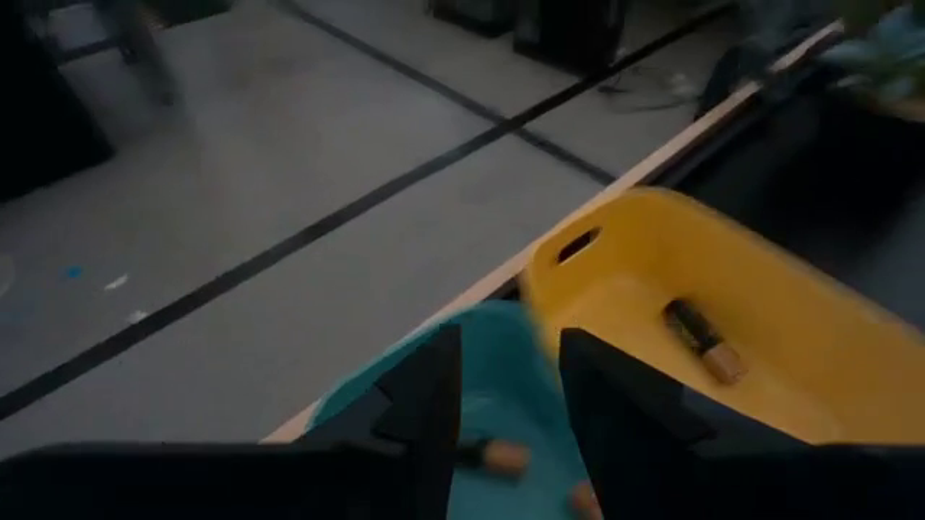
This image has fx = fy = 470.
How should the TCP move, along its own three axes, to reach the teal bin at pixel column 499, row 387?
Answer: right 0.5 cm; down 7.0 cm; forward 8.4 cm
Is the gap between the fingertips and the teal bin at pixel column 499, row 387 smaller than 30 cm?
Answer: yep
